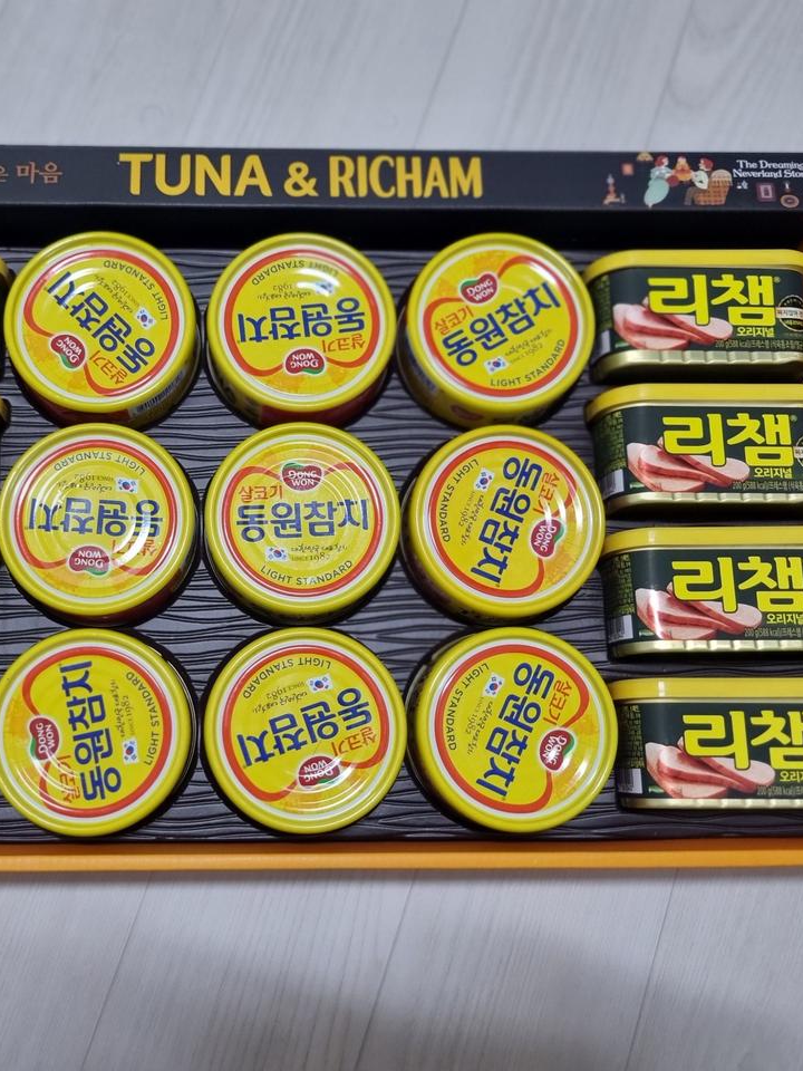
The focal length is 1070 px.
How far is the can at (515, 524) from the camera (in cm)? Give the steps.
Edges: (403, 525), (605, 524)
Physical size ≈ 8.8 cm
Size in the image = √((605 − 403)² + (525 − 524)²) = 202 px
Depth = focal length × physical size ÷ size in the image = 1070 × 8.8 ÷ 202 = 46.6 cm
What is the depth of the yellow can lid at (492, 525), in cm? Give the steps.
Edges: (403, 524), (605, 524)
Physical size ≈ 8.5 cm
Size in the image = 605 − 403 = 202 px
Depth = focal length × physical size ÷ size in the image = 1070 × 8.5 ÷ 202 = 45.0 cm
